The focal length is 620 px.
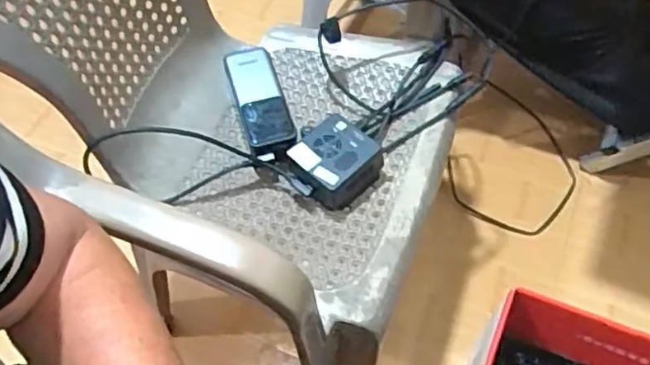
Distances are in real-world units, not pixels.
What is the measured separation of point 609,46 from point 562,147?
9.84 inches

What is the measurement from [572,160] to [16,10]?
877 mm

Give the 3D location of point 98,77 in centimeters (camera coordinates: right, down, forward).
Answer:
(-22.2, -10.3, 60.6)

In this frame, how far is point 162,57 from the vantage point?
704 millimetres

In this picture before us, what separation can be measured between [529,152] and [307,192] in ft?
1.776

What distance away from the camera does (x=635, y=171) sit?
1.041 metres

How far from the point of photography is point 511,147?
3.476ft

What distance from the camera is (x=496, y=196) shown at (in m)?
1.014

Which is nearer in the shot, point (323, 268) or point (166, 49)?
point (323, 268)

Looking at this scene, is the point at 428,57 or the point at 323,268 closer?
the point at 323,268

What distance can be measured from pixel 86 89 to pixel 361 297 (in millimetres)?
326

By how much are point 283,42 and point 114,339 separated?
0.518 meters

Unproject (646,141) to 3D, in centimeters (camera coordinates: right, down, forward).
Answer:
(48.4, -6.2, 91.8)

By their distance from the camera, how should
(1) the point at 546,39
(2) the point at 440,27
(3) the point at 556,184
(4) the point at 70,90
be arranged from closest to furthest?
(4) the point at 70,90 < (2) the point at 440,27 < (1) the point at 546,39 < (3) the point at 556,184

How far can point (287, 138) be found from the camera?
2.193 feet

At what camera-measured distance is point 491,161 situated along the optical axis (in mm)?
1052

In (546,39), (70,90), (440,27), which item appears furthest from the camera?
(546,39)

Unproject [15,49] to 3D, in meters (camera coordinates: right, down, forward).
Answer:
(-0.243, -0.104, 0.486)

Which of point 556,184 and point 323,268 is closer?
point 323,268

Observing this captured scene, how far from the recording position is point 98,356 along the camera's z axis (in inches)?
12.93

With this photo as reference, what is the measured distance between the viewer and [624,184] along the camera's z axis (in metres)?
1.032

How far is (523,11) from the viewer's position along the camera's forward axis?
0.853 meters

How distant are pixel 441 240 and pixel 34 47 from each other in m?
0.688
